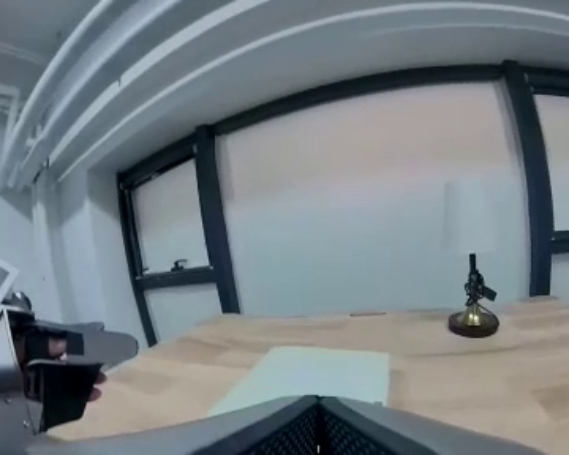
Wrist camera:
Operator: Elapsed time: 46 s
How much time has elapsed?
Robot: 46 s
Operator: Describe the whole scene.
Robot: A light wooden table stands before large windows with dark frames and pale panes, and white pipes run along the ceiling. A lamp with a white shade and a dark, round base is on the right, and a pale greenish sheet lies near the middle. At the left edge, a grey and black device is partly in view with some fingers behind it.
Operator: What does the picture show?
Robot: A wide-angle view from a gripper of a wooden table with a lamp and a pale flat sheet on it, in front of large dark-framed windows.
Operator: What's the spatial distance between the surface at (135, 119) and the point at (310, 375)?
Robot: 161.3 centimetres
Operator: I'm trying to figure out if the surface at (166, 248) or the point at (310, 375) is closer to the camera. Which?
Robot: the point at (310, 375)
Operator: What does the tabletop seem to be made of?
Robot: Light wood
